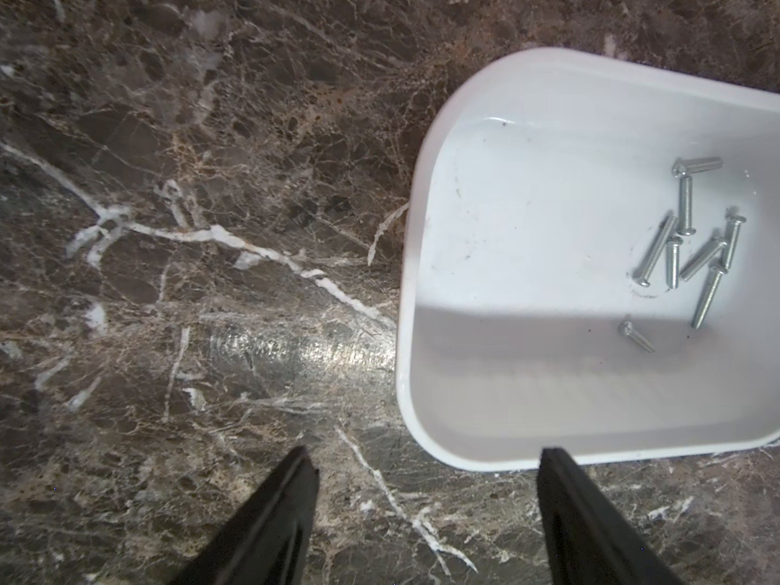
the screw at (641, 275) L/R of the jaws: Right.
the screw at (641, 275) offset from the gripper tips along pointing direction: 13.0 centimetres.
